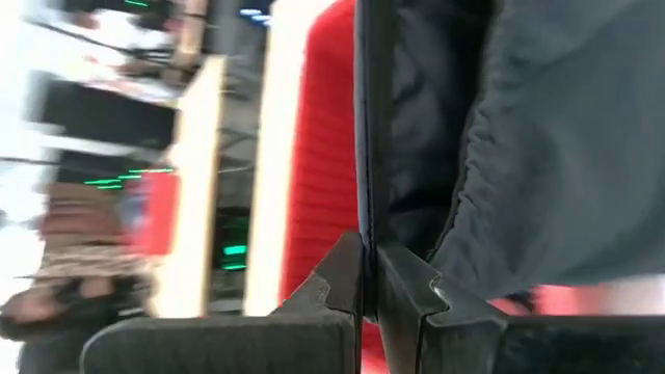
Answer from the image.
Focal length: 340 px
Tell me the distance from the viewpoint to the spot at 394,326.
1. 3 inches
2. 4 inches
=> 1
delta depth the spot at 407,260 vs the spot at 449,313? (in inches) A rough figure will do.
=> 1 inch
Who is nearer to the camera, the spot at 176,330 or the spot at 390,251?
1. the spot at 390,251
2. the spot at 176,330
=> 2
